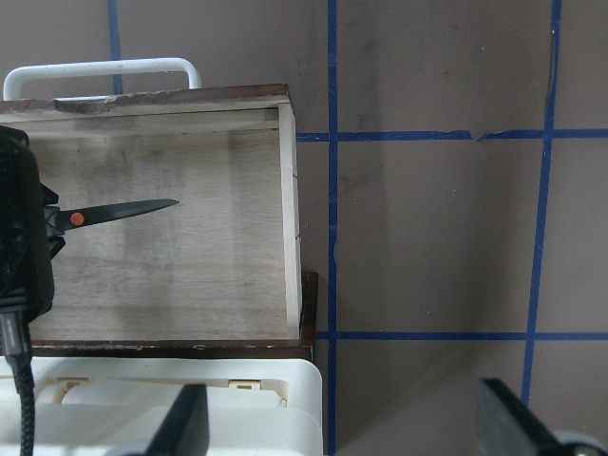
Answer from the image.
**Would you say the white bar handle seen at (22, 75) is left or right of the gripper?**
left

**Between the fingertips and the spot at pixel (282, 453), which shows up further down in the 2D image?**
the spot at pixel (282, 453)

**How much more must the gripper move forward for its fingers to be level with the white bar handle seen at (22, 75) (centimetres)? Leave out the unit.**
22.2

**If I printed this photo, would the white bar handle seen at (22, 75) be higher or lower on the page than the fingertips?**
higher

